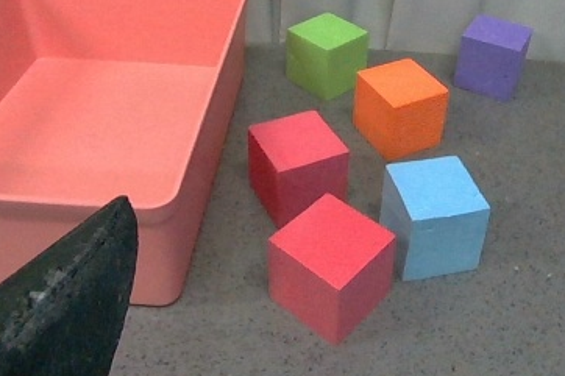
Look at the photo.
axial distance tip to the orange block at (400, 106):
0.380 m
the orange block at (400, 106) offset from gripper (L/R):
0.046 m right
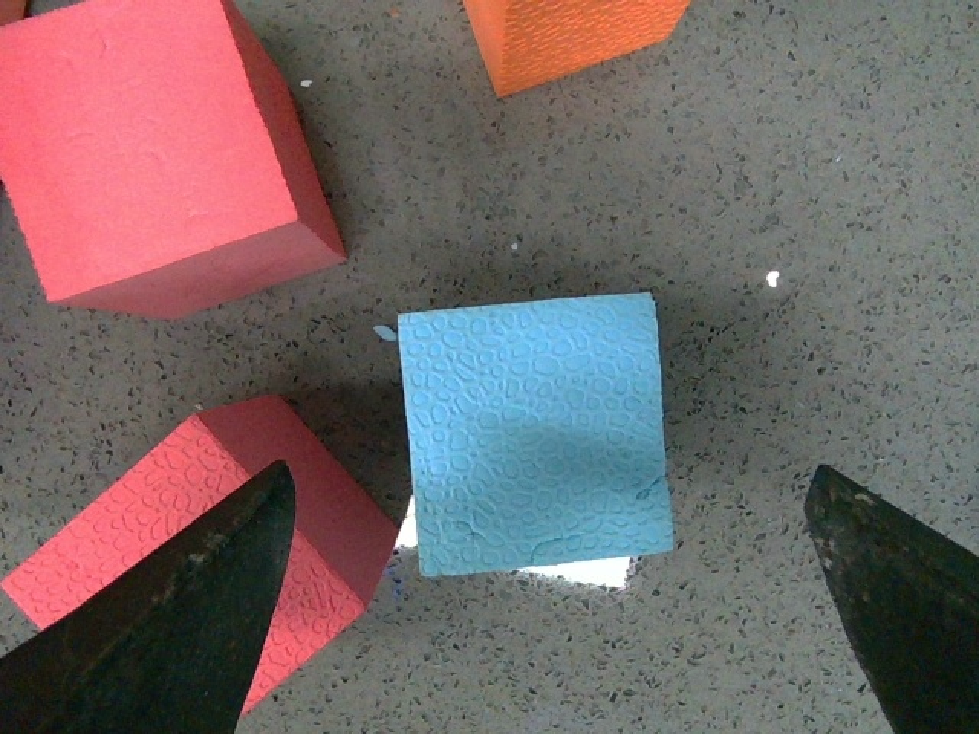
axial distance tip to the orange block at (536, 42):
0.110 m
